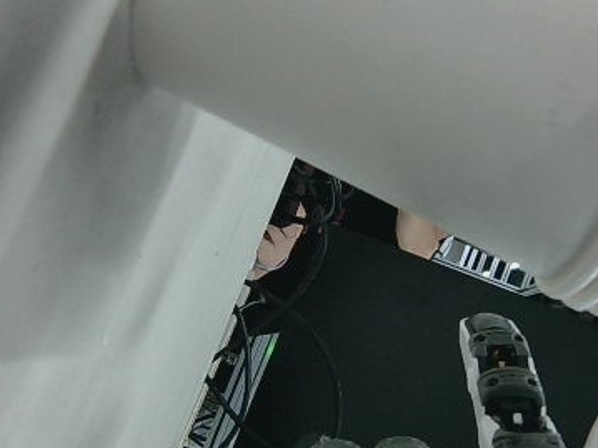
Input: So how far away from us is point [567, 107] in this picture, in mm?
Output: 137mm.
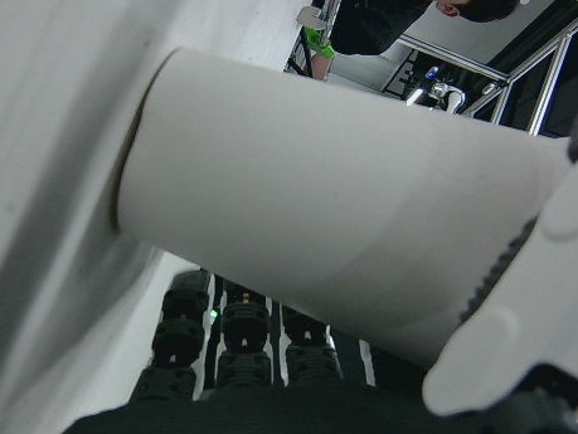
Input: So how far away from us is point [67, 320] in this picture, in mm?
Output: 146mm.
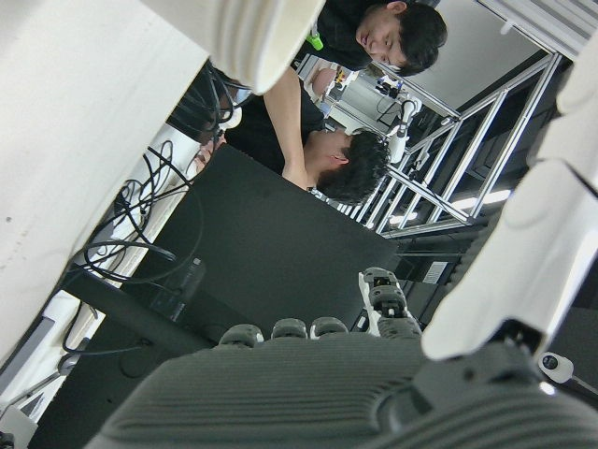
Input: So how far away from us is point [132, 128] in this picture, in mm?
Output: 400mm.
